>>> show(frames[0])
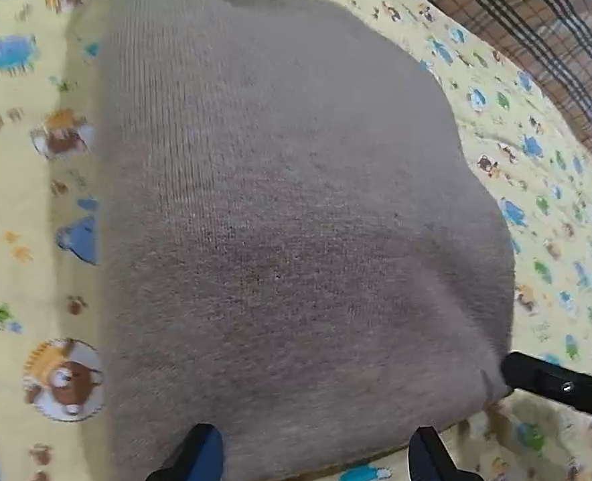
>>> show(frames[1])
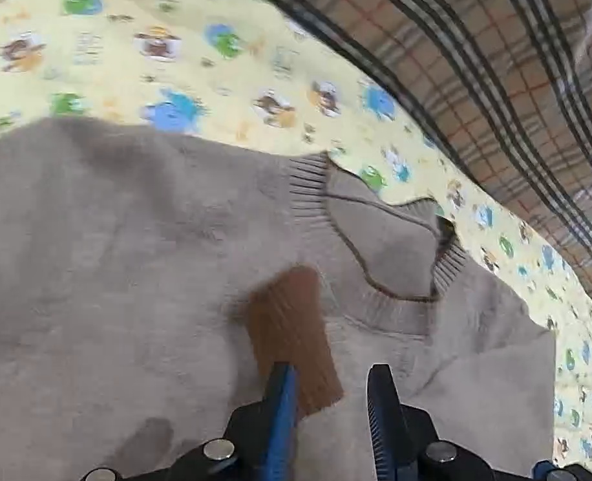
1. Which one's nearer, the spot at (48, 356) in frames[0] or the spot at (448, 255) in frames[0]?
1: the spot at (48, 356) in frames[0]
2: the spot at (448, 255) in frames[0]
1
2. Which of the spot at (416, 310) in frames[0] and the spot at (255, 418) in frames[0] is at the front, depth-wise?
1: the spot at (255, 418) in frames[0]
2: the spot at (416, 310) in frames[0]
1
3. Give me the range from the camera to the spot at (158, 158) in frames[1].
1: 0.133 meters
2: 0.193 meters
2
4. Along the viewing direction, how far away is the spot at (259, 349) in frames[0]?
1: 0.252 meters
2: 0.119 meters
2
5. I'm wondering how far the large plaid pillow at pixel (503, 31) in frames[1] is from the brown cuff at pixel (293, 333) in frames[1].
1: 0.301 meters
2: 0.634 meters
1
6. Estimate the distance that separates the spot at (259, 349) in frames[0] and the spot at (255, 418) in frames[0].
0.022 meters
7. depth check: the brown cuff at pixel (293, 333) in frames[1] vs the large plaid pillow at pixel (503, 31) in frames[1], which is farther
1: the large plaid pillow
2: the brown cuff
1
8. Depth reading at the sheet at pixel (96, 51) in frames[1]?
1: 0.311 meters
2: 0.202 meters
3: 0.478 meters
2
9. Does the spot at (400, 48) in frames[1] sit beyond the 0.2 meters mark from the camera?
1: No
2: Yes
2
